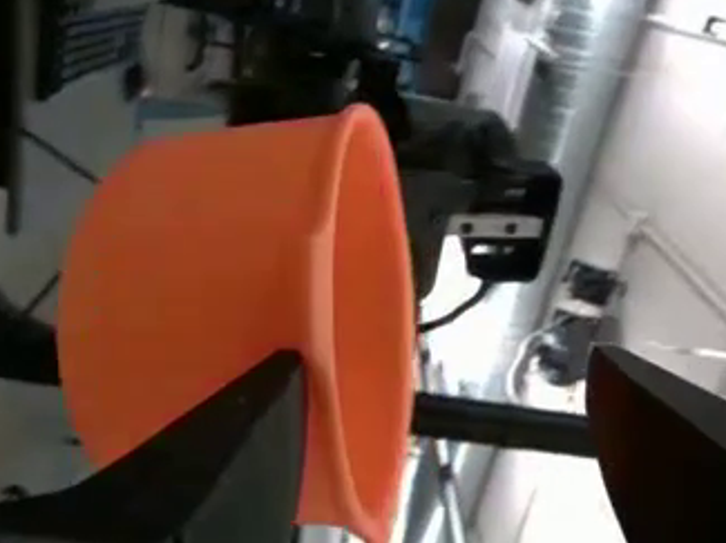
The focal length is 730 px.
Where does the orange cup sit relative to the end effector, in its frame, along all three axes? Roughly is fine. In the end effector's own frame, reaching the orange cup takes a move of 3 cm to the left, 1 cm up and 2 cm forward.
